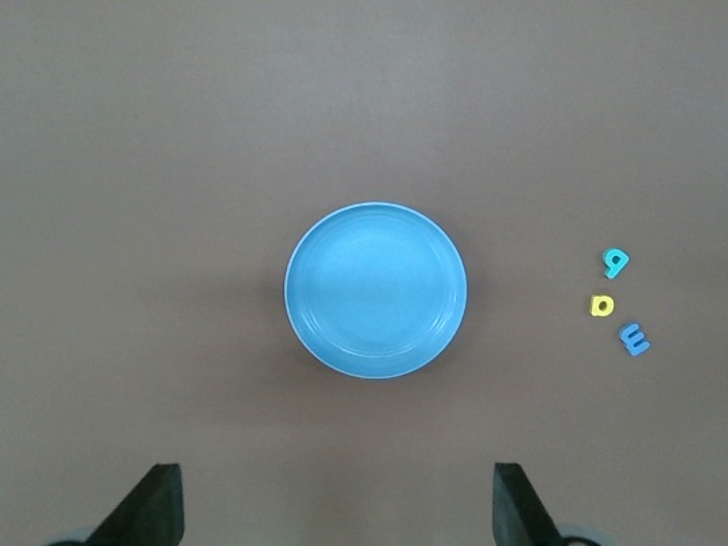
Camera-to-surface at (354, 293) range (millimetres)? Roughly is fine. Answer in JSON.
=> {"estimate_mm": 594}
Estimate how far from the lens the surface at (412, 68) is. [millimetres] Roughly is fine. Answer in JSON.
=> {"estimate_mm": 550}
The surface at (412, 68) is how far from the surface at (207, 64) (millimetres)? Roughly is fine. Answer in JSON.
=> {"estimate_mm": 214}
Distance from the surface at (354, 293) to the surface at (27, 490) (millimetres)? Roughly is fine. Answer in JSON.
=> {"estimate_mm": 477}
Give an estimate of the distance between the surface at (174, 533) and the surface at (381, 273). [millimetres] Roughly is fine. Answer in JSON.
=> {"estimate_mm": 456}
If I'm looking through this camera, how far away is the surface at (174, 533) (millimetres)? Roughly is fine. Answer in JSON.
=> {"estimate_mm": 144}
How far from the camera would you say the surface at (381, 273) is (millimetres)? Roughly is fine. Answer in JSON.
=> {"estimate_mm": 589}
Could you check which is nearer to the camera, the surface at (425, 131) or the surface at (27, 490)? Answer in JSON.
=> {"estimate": "surface at (425, 131)"}
